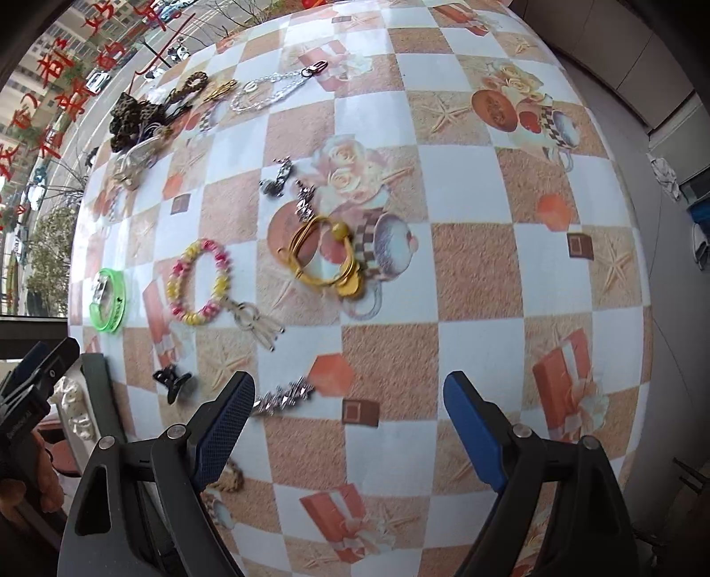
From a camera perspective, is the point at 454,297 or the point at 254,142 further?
the point at 254,142

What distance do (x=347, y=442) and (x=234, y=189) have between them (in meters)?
0.222

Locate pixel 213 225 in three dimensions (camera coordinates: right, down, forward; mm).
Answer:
(-116, -67, 209)

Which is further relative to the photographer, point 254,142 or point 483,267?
point 254,142

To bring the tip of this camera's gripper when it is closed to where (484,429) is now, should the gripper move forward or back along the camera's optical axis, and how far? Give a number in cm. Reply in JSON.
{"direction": "back", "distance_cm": 5.7}

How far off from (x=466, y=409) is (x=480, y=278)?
0.105m

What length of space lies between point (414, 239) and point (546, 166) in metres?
0.134

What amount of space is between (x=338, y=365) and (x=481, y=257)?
121mm

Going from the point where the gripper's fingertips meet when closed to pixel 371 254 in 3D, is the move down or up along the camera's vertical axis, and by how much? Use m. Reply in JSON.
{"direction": "up", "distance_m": 0.069}

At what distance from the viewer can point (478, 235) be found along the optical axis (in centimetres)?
16.7

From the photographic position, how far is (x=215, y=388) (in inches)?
7.87

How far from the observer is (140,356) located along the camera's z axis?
22.2 cm

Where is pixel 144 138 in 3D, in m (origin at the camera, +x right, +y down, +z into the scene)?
(-0.269, -0.219, 0.236)

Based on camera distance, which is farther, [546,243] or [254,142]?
[254,142]

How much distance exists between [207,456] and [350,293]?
5.10 inches

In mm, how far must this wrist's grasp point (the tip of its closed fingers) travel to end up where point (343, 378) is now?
53

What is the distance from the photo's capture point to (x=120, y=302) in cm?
22.6

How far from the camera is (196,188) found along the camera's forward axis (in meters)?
0.217

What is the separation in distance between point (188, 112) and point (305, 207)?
24.2 cm

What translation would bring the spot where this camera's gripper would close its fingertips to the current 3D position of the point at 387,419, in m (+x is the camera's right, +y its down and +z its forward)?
(0.026, 0.042, 0.043)

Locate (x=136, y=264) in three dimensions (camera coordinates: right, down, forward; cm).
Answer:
(-23.1, -4.2, 23.0)

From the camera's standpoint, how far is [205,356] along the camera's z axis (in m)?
0.203

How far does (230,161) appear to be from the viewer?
0.692ft

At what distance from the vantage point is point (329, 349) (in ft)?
0.600

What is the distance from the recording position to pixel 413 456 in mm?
167
